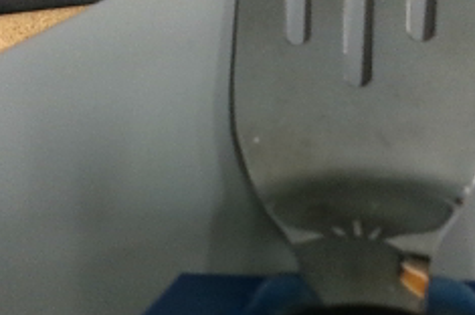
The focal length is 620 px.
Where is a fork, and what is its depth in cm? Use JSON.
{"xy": [364, 61], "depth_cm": 10.2}
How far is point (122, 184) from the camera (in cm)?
10.4
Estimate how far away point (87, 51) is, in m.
0.111
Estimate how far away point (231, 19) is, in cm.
11.0
